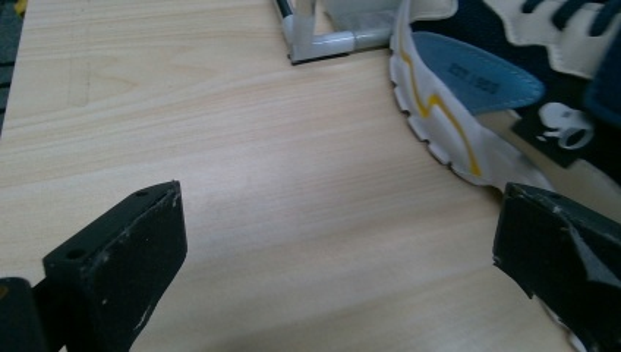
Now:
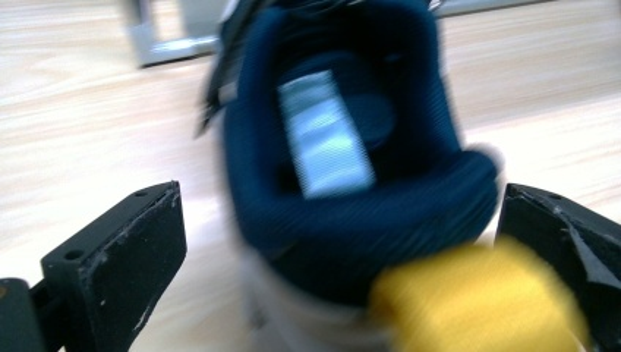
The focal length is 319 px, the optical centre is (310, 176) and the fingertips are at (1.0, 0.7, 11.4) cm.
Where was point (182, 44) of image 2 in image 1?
[341, 38]
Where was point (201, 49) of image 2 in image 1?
[359, 44]
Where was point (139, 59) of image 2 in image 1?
[294, 55]
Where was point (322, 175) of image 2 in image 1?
out of view
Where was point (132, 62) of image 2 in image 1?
[280, 58]
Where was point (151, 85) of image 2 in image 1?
[309, 85]
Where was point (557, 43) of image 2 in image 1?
out of view
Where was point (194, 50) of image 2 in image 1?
[351, 46]
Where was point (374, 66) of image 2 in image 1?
out of view
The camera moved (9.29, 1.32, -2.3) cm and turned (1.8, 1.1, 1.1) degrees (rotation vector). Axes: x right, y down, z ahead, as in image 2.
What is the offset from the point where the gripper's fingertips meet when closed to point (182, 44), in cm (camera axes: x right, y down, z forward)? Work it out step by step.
In image 1: (341, 38)
Lens distortion: small
Without the rotation = (341, 38) rotated by (-1.8, -1.1, -1.1) degrees = (332, 49)
Shift in x = 332 - 182 = 150 px
Pixels from centre = 332 - 310 = 22 px
Depth = (focal length * move right - pixels from centre * move ahead) / shift = (319 * 9.29 - 22 * (-2.3)) / 150 = (2963.51 - (-50.6)) / 150 = 3014.11 / 150 = 20.1 cm
Right of the camera ≈ -8.2 cm
Down from the camera ≈ -8.4 cm
From the fingertips = (right, down, depth) - fingertips = (-8.2, -8.4, 20.1) - (1.0, 0.7, 11.4) = (-9.2, -9.1, 8.7) cm
Is that point where the fingertips would close? no
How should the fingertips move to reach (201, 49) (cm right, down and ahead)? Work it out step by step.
In image 1: (359, 44)
Lens distortion: small
Without the rotation = (359, 44) rotated by (-1.8, -1.1, -1.1) degrees = (350, 55)
Shift in x = 350 - 201 = 149 px
Pixels from centre = 350 - 310 = 40 px
Depth = (focal length * move right - pixels from centre * move ahead) / shift = (319 * 9.29 - 40 * (-2.3)) / 149 = (2963.51 - (-92)) / 149 = 3055.51 / 149 = 20.5 cm
Right of the camera = (x - centre x) * depth / focal length = (201 - 310) * 20.5 / 319 = -7.0 cm
Down from the camera = (y - centre y) * depth / focal length = (49 - 176) * 20.5 / 319 = -8.2 cm
From the fingertips = (right, down, depth) - fingertips = (-7.0, -8.2, 20.5) - (1.0, 0.7, 11.4) = (-8.0, -8.9, 9.1) cm
Is that point where the fingertips would close? no
